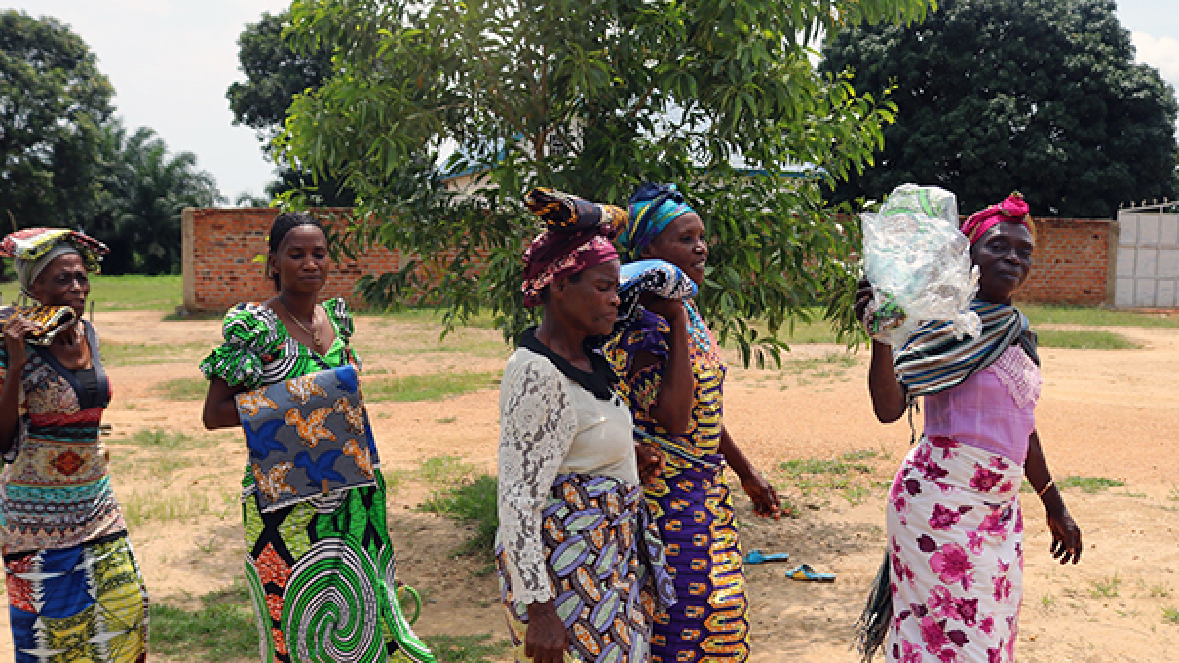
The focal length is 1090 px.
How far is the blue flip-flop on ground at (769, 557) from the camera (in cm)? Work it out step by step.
Edge pixels: (743, 556), (789, 556)
Physical size ≈ 27.2 cm
Size in the image = 789 − 743 = 46 px
Distance = focal length × physical size ÷ size in the image = 1090 × 27.2 ÷ 46 = 644.5 cm
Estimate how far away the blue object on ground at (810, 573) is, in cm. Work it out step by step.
Edge pixels: (786, 571), (836, 577)
Physical size ≈ 28.0 cm
Size in the image = √((836 − 786)² + (577 − 571)²) = 50 px
Distance = focal length × physical size ÷ size in the image = 1090 × 28.0 ÷ 50 = 610.4 cm
